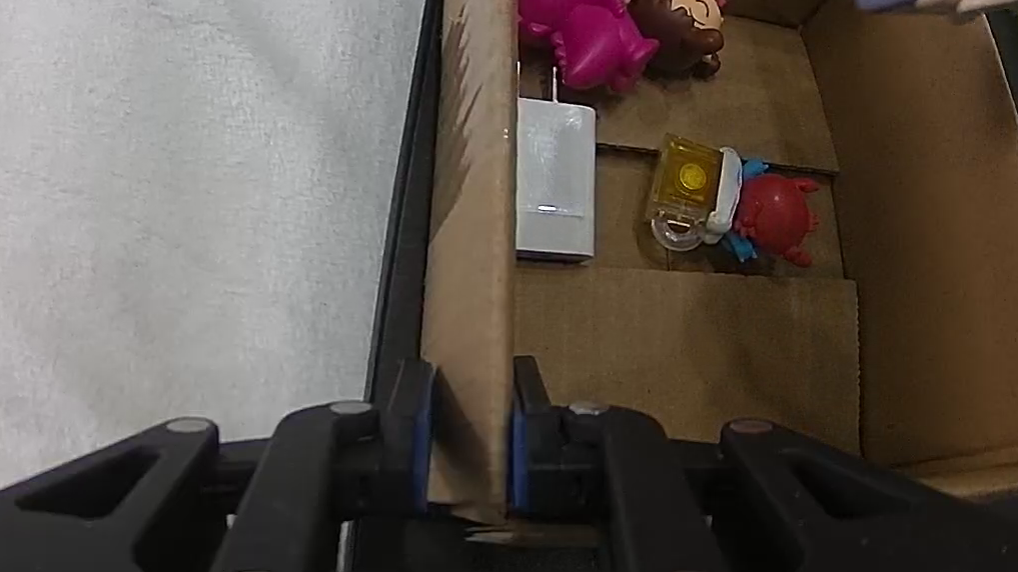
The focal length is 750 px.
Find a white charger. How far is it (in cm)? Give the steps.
Location: (557, 181)
Opposite edges: (554, 261), (557, 101)
Span in pixels = sqrt((557 - 554)^2 + (261 - 101)^2) = 160 px
Actual span ≈ 4.5 cm
Distance from the camera = focal length * actual span / span in pixels = 750 * 4.5 / 160 = 21.1 cm
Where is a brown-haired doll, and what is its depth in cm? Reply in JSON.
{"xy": [680, 21], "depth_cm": 22.1}
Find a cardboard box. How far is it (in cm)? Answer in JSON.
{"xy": [940, 231], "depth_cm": 18.5}
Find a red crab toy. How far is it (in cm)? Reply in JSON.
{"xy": [775, 216], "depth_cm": 20.6}
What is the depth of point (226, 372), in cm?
18.8
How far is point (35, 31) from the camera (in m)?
0.213
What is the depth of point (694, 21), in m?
0.221
